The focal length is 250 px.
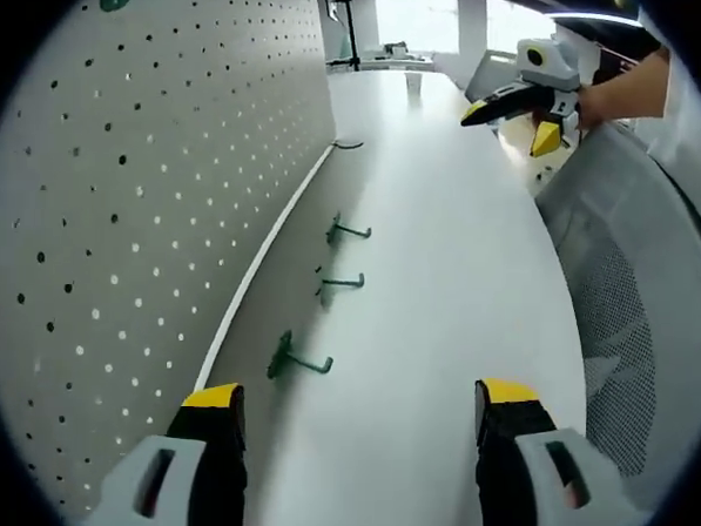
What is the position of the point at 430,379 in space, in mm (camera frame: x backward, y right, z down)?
(-171, 62, 90)

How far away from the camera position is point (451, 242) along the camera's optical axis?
10.19 inches

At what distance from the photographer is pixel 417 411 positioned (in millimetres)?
156

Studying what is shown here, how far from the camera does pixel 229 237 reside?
0.711 ft

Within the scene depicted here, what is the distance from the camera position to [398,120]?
541mm

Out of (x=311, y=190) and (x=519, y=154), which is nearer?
(x=311, y=190)

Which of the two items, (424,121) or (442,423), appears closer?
(442,423)

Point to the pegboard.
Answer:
[132, 195]

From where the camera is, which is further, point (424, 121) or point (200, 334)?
point (424, 121)

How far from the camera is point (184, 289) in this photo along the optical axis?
0.544 feet

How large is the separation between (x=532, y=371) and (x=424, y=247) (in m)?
0.168

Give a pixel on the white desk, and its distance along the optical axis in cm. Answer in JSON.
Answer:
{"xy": [450, 289], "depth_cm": 22.1}

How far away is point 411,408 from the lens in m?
0.158

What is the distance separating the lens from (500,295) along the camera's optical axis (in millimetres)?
208

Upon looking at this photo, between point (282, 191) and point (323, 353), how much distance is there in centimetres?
20.8

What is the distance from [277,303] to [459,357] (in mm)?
173

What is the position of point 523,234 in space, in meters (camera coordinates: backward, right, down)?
(-0.256, 0.216, -0.038)

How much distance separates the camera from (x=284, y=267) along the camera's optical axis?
26.2 cm

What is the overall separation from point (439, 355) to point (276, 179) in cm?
26.2
